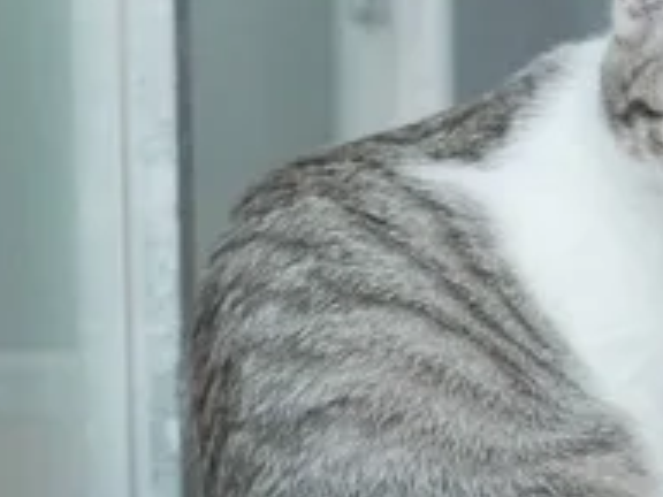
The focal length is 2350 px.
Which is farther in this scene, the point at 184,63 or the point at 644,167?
the point at 184,63

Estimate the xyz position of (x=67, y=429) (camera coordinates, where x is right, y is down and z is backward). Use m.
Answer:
(-0.25, 0.17, -2.20)

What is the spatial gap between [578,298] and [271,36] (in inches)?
42.1

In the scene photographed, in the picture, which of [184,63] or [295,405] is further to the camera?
[184,63]

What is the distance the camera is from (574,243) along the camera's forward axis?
6.32 ft

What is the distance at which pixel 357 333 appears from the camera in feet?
6.00

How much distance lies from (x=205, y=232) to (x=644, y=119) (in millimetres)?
680

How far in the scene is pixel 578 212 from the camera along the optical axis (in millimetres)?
1940

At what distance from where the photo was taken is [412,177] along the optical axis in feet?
6.45

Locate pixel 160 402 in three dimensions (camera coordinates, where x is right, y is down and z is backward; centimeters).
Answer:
(-17, 15, -232)

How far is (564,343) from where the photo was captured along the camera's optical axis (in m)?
1.90

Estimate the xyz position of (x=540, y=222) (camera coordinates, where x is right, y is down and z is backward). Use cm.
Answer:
(17, -2, -194)

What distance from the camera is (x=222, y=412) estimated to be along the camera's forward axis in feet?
6.12

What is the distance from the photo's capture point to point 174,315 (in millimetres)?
2310

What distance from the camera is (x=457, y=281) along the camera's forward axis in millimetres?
1882

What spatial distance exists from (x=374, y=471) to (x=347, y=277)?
18cm

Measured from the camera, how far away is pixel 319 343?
1825mm

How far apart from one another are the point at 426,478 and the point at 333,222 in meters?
0.25

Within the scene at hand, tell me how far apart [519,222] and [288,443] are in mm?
295

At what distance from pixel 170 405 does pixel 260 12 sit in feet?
2.22

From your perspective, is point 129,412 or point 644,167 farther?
point 129,412
